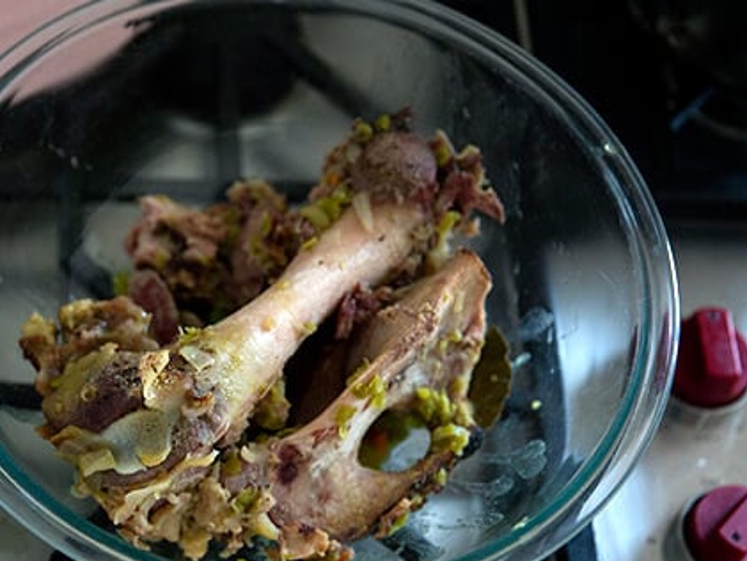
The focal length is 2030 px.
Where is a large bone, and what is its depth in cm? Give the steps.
Pixel: (384, 382)
Edges: (288, 556), (483, 268)
Size in pixels = √((483 − 288)² + (556 − 268)²) = 348 px
Real size ≈ 13.1 cm
Distance from the camera = focal length × real size ÷ size in pixels = 2030 × 13.1 ÷ 348 = 76.4 cm
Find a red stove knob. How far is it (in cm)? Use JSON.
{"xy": [739, 533], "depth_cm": 80.9}
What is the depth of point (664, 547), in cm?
83.1
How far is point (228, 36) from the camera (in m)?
0.875
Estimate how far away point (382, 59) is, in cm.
86.8
